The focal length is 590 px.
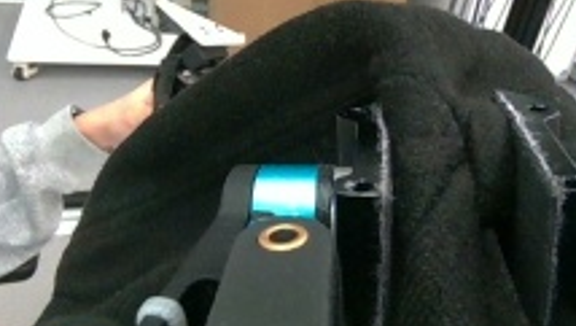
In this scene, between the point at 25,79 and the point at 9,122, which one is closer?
the point at 9,122

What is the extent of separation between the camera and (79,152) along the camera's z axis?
2.187 ft

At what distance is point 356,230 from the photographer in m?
0.078

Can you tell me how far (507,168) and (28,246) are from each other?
68.9cm

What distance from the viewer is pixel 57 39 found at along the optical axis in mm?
2376

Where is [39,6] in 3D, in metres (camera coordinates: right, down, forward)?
(-1.011, -0.652, 2.560)

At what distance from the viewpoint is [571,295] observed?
0.076 meters

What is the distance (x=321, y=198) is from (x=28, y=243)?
0.683 m

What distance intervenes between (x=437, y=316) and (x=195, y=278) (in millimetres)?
34

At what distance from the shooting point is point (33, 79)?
2.284 m

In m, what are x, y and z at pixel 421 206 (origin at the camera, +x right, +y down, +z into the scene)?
(0.020, 0.007, 0.088)

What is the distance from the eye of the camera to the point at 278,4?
2165 mm

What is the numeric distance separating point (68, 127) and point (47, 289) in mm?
1057

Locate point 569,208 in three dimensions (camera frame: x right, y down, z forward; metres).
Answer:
(0.037, 0.006, 0.073)

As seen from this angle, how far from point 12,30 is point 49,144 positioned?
2152 millimetres

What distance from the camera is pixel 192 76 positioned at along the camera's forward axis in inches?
25.24

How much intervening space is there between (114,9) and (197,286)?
2.528 metres

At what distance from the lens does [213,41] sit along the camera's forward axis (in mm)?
620

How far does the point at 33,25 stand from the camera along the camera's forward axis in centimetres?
242.8
